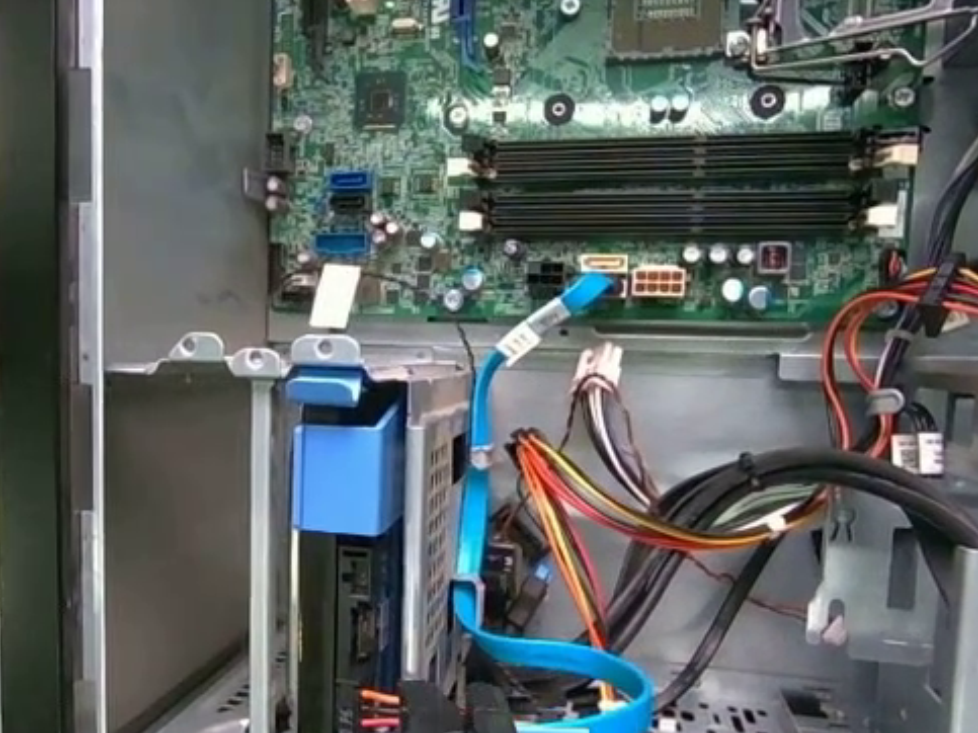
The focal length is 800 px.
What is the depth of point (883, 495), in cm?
22.3
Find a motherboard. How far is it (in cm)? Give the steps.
Position in the image: (523, 104)
Edges: (274, 121), (916, 121)
Span in the image = 916 - 274 = 642 px
Actual span ≈ 24.2 cm
Distance from the camera = focal length × actual span / span in the image = 800 × 24.2 / 642 = 30.2 cm
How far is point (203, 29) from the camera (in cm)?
29.0
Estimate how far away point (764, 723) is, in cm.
30.1
